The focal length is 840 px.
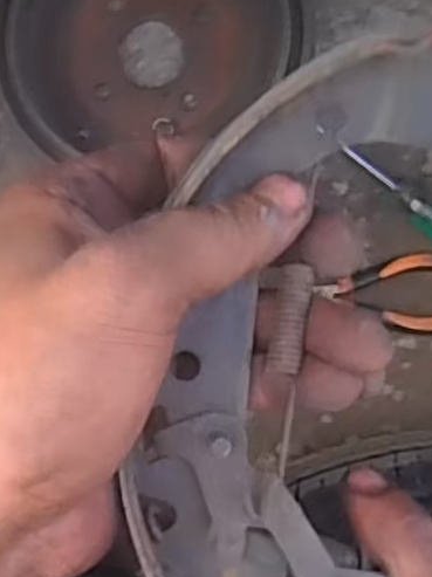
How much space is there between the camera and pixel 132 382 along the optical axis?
172 mm

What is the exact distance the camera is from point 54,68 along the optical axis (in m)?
0.636

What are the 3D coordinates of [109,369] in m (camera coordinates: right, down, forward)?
(-0.022, 0.016, 0.168)

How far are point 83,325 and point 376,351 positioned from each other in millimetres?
72

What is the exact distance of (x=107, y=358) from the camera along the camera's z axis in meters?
0.168

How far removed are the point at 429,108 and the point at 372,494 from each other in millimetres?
102

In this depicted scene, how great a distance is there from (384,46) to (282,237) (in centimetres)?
5.3

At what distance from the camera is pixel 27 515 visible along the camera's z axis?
0.174m

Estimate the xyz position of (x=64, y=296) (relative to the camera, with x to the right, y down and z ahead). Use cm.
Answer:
(-3.1, 0.2, 17.2)

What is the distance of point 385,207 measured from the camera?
66.0 cm

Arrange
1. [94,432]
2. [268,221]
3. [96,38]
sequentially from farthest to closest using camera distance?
[96,38], [268,221], [94,432]

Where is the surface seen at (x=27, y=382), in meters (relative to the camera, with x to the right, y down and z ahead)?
(-0.038, 0.019, 0.167)

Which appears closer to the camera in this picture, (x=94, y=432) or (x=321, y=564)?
(x=94, y=432)

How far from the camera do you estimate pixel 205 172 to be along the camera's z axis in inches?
7.91

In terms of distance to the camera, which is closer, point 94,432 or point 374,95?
point 94,432

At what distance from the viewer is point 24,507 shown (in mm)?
172

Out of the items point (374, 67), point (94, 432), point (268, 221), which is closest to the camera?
point (94, 432)

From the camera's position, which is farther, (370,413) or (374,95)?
(370,413)

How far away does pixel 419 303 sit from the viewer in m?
0.656

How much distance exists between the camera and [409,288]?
655 mm

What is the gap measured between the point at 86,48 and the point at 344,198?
0.771 feet

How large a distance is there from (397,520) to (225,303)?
0.068 metres

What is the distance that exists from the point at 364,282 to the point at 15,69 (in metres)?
0.308
